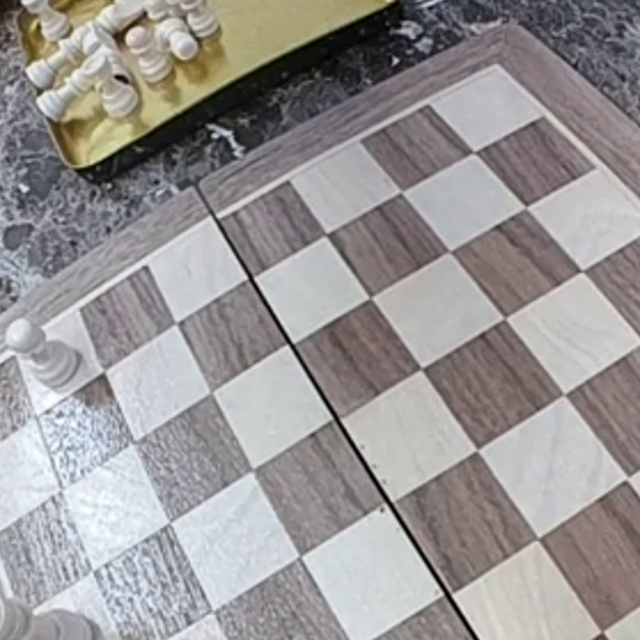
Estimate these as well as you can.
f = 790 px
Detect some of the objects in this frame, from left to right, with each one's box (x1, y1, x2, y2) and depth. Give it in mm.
white chess piece: [5, 319, 80, 390]; 245 mm
white chess piece: [25, 30, 87, 89]; 346 mm
white chess piece: [37, 64, 94, 122]; 332 mm
white chess piece: [96, 67, 140, 119]; 329 mm
white chess piece: [126, 28, 174, 85]; 339 mm
white chess piece: [156, 16, 200, 62]; 336 mm

